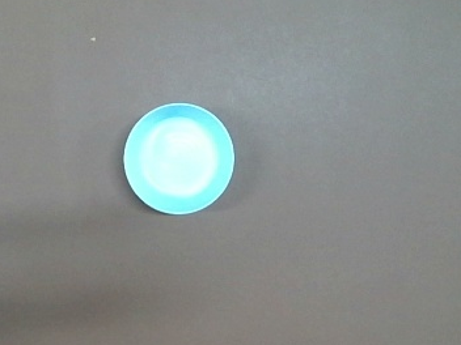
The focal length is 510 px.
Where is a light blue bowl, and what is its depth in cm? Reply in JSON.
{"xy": [178, 148], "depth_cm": 58.2}
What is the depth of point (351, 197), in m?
0.596
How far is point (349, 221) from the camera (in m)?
0.602
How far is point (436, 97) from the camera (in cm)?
56.9
